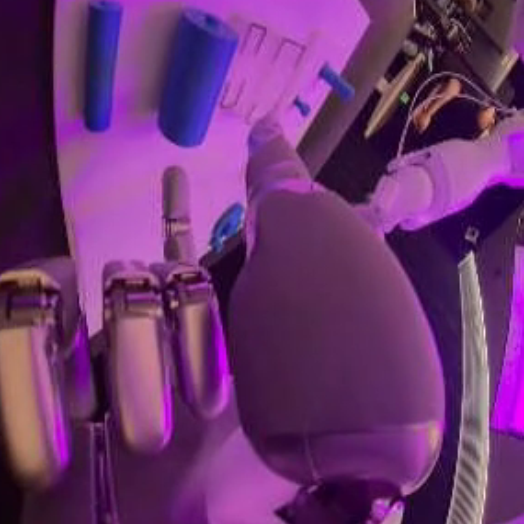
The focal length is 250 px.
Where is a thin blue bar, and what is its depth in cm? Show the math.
Position in the image: (103, 63)
Endpoints: (93, 131), (106, 1)
Span in pixels = √((106 - 93)² + (131 - 1)²) = 131 px
Actual span ≈ 4.8 cm
Distance = focal length · actual span / span in pixels = 250 · 4.8 / 131 = 9.2 cm
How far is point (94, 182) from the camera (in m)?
0.145
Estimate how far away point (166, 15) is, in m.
0.108
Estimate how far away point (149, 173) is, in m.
0.184
